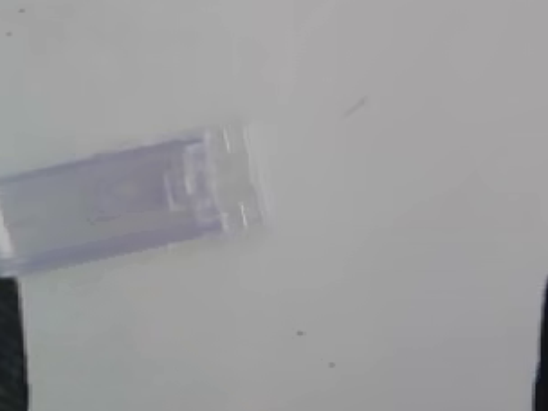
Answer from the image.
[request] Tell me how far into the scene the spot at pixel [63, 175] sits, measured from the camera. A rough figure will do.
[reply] 12 inches
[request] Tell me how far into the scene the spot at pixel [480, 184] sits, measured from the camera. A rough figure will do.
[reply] 12 inches
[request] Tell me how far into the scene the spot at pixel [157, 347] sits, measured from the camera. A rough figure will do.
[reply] 12 inches
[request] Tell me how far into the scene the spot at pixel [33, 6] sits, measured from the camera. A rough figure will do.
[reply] 12 inches
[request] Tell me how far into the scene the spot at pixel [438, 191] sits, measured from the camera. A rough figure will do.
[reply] 12 inches
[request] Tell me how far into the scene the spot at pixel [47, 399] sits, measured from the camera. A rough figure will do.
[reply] 12 inches
